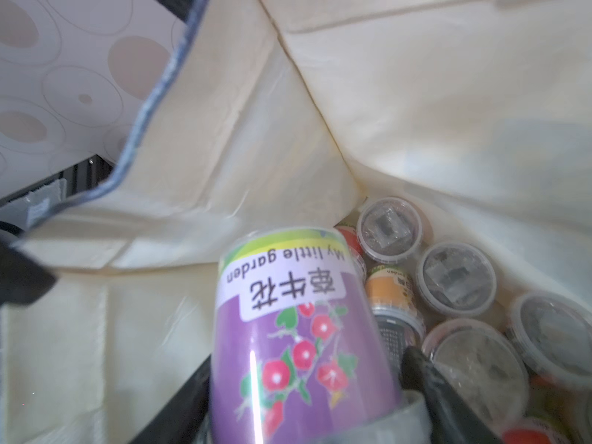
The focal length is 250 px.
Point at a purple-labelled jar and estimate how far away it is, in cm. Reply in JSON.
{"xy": [304, 383], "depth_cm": 5.7}
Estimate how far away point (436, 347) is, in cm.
21.2
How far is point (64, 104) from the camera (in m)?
0.414
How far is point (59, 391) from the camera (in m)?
0.101
